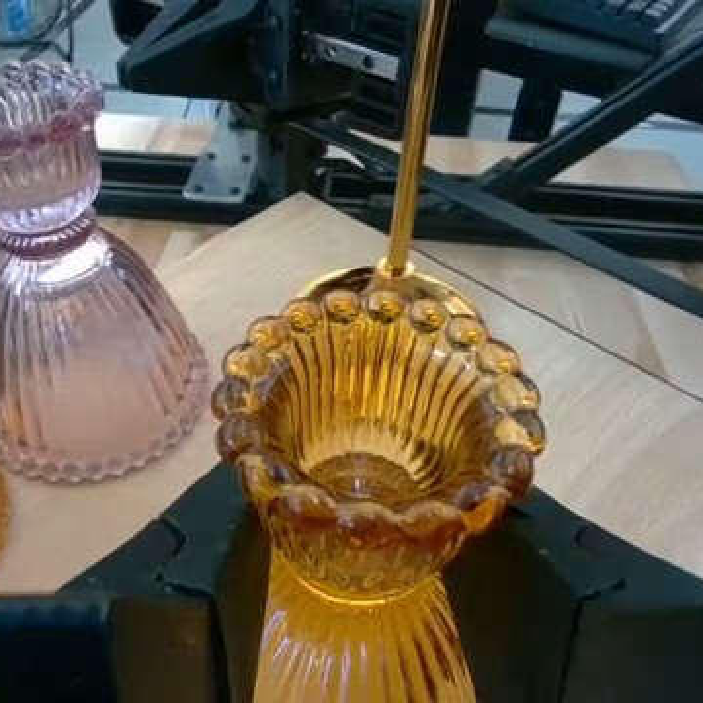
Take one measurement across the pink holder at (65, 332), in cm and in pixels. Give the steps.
Physical size ≈ 10.3 cm
Edge pixels: (16, 61), (110, 478)
Apparent size = √((110 - 16)² + (478 - 61)²) = 427 px
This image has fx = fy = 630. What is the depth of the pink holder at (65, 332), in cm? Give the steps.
Distance from the camera = focal length × physical size / apparent size = 630 × 10.3 / 427 = 15.2 cm
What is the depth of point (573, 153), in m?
0.436
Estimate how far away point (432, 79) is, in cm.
14.7
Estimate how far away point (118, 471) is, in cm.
17.0
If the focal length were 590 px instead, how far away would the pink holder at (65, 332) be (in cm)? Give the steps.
Distance from the camera = focal length × physical size / apparent size = 590 × 10.3 / 427 = 14.2 cm
